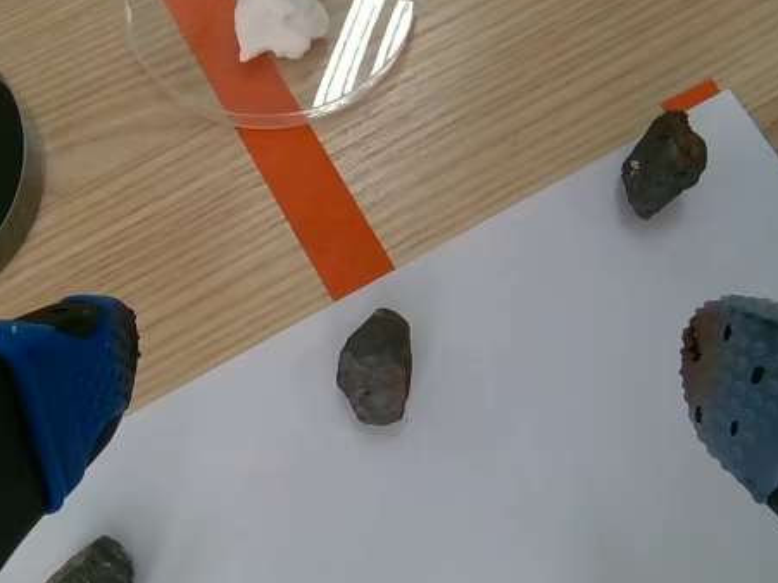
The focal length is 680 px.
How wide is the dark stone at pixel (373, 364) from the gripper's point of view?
Approximately 1.8 centimeters.
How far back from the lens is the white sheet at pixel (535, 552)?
Approximately 17.7 centimeters.
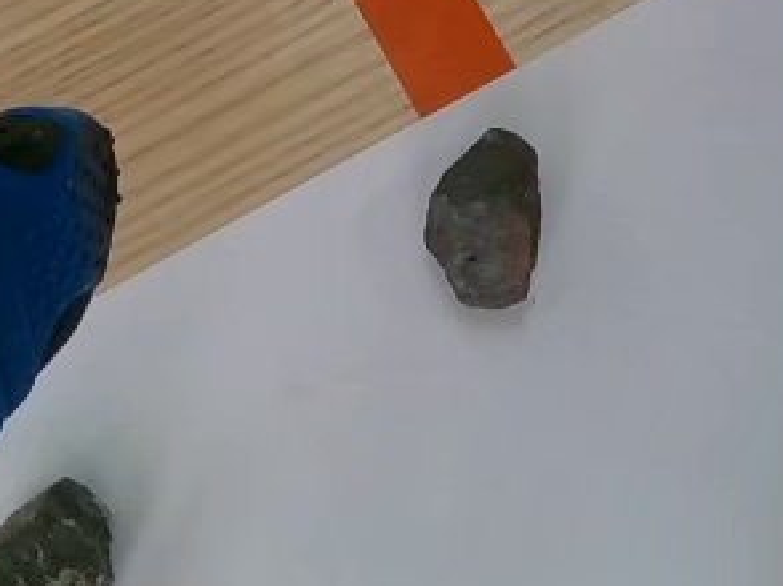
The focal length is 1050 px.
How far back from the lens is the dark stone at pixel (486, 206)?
Approximately 16.2 centimeters.
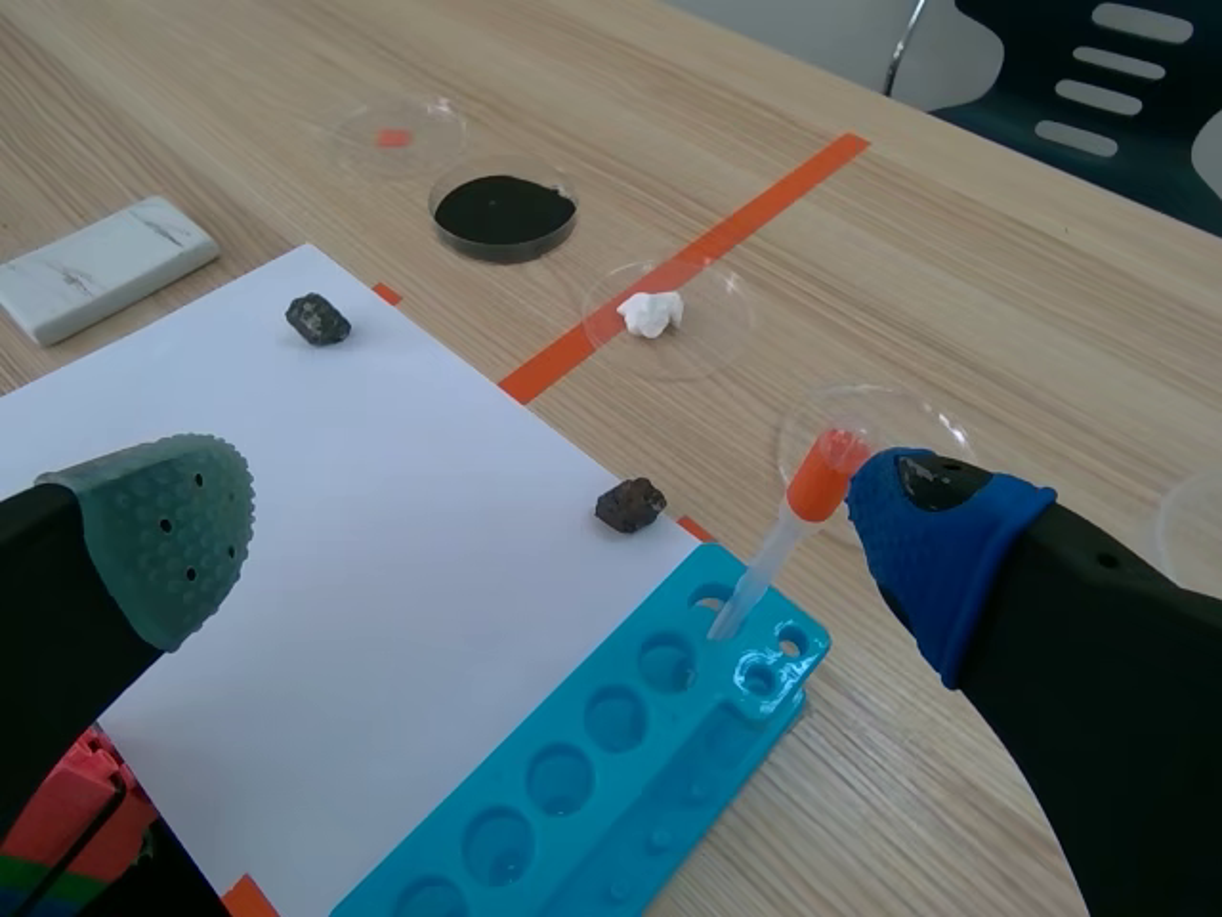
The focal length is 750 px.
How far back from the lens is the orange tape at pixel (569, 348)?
Approximately 39.0 centimeters.
